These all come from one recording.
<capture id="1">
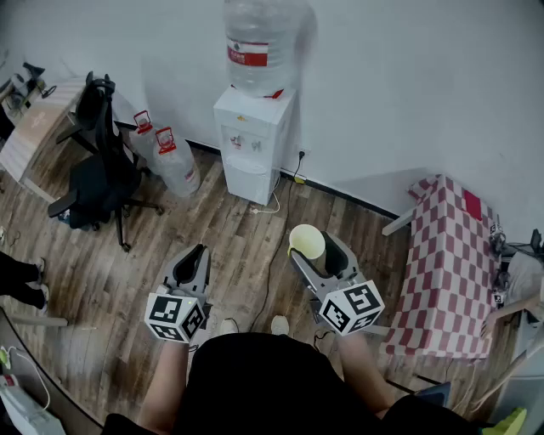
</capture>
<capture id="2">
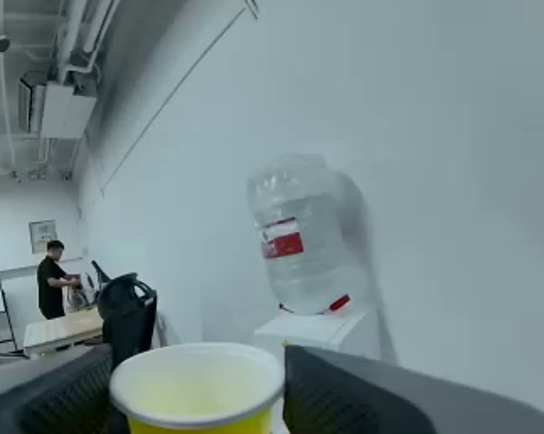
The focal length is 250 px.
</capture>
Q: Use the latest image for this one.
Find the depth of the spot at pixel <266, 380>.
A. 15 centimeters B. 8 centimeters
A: B.
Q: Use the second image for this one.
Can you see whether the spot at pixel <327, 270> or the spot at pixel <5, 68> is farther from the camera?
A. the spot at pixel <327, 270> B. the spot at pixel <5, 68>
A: B.
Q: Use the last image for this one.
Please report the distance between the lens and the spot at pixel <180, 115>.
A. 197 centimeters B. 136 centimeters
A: B.
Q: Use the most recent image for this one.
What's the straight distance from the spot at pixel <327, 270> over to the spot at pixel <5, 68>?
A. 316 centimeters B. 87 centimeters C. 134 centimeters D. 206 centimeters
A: A.
